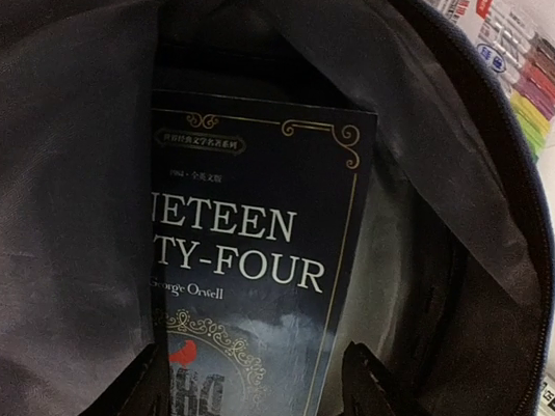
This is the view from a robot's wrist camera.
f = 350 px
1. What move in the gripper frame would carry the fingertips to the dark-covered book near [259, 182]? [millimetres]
left by 1 / up by 25 / forward by 67
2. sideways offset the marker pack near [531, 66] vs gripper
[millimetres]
right by 172
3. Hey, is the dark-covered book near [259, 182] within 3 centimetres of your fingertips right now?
no
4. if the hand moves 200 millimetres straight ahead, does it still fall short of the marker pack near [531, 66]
no
